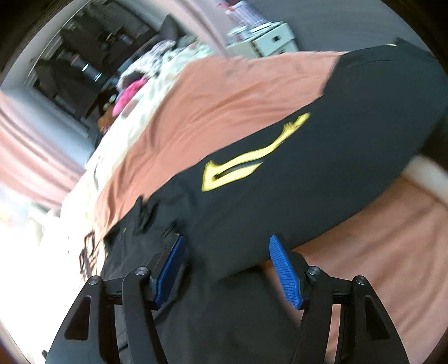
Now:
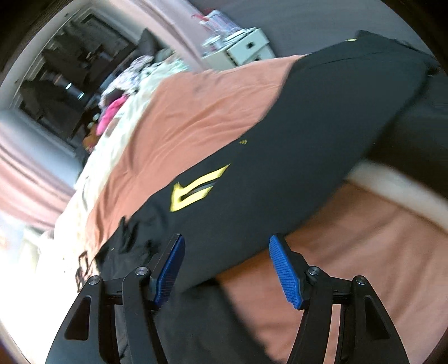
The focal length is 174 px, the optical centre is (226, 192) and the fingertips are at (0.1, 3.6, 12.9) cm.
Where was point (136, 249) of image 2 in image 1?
[155, 230]
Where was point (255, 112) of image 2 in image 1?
[295, 98]
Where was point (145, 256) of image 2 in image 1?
[168, 237]
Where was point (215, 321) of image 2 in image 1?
[257, 312]
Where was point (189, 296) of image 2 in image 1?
[224, 286]
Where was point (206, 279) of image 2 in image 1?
[245, 268]
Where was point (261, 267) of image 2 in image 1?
[319, 252]
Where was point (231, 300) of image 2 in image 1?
[276, 287]
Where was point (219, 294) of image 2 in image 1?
[262, 282]
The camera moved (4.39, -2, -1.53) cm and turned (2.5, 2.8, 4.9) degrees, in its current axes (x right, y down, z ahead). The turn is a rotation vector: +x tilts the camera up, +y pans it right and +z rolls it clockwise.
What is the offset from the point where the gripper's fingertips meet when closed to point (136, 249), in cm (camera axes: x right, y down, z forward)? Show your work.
Same point in image 1: (155, 230)
Lens distortion: too large to triangulate
Depth ≈ 30.3 cm
Right of the camera ≈ -18.3 cm
Down from the camera ≈ 11.6 cm
From the fingertips = (right, down, depth) − fingertips = (-18.3, 11.6, 30.3) − (0.1, 3.6, 12.9) = (-18.4, 8.0, 17.4) cm
Between the fingers? no
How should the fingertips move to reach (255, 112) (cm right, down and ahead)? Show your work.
Same point in image 1: (295, 98)
Lens distortion: too large to triangulate
Depth ≈ 28.6 cm
Right of the camera ≈ 5.1 cm
Down from the camera ≈ -14.4 cm
From the fingertips = (right, down, depth) − fingertips = (5.1, -14.4, 28.6) − (0.1, 3.6, 12.9) = (5.0, -18.0, 15.7) cm
Between the fingers? no
